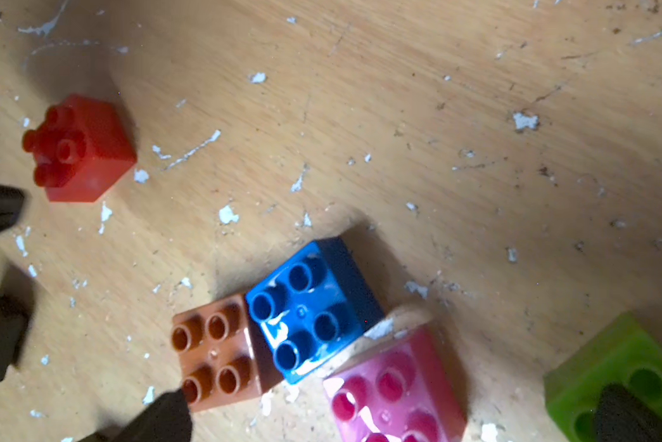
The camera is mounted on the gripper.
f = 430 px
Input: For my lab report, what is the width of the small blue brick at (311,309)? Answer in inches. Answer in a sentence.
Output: The width of the small blue brick at (311,309) is 1.5 in.
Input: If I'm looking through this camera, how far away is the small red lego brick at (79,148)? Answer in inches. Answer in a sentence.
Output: The distance between the lens and the small red lego brick at (79,148) is 6.8 in.
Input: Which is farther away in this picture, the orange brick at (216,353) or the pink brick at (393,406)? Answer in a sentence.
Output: Of the pair the orange brick at (216,353) and the pink brick at (393,406), the one farther out is the orange brick.
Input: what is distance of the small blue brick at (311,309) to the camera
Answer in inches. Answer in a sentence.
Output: The camera sees the small blue brick at (311,309) at a depth of 5.3 in.
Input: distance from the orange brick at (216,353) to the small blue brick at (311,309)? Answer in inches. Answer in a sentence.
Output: The actual distance between the orange brick at (216,353) and the small blue brick at (311,309) is close to 1.5 in.
